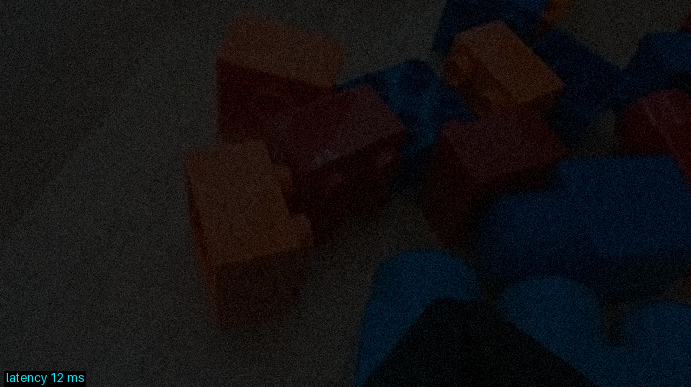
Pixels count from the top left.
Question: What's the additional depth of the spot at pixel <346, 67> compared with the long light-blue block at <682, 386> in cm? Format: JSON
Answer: {"answer_cm": 9.0}

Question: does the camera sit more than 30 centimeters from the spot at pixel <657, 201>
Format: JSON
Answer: {"answer": false}

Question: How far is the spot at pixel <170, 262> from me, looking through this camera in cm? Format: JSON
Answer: {"answer_cm": 16.3}

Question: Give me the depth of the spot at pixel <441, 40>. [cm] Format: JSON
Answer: {"answer_cm": 22.4}

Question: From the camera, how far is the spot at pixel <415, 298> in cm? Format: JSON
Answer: {"answer_cm": 13.8}

